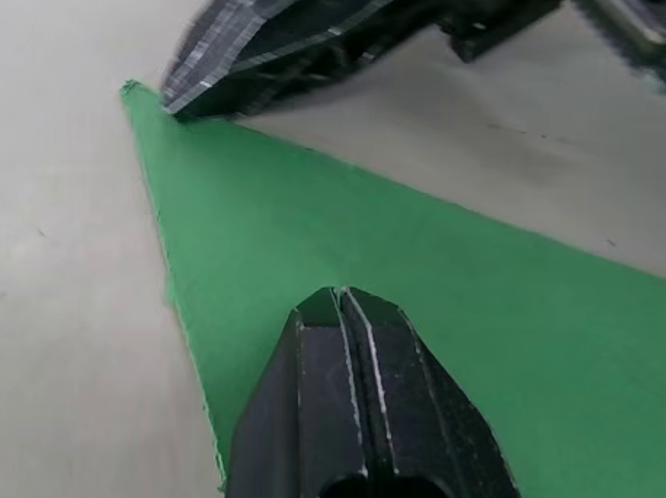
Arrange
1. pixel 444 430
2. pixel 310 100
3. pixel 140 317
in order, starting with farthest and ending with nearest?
pixel 310 100, pixel 140 317, pixel 444 430

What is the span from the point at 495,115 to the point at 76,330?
104 millimetres

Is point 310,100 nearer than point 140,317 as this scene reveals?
No

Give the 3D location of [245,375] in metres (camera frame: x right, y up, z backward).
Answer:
(-0.013, -0.019, -0.086)

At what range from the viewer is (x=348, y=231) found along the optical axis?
11.3cm

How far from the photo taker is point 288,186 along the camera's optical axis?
109 mm

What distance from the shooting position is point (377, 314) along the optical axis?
3.11 inches

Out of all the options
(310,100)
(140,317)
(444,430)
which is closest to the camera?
(444,430)

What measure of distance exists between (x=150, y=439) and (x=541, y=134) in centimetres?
10.8

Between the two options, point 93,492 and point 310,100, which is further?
point 310,100

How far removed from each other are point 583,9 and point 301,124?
0.059 metres

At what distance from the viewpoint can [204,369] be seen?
88 millimetres

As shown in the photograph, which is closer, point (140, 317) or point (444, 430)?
point (444, 430)

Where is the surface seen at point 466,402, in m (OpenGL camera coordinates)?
(0.016, -0.018, -0.069)

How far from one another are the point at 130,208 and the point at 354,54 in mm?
56

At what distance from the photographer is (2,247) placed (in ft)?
0.339

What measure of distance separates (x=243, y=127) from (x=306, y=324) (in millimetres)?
65

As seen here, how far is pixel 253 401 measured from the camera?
0.225 ft

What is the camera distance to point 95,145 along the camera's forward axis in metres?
0.121

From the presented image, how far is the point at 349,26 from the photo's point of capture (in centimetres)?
11.1

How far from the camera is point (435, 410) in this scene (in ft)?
0.216

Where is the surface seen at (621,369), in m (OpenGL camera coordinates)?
(0.052, -0.022, -0.104)

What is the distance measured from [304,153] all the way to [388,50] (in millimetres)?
30
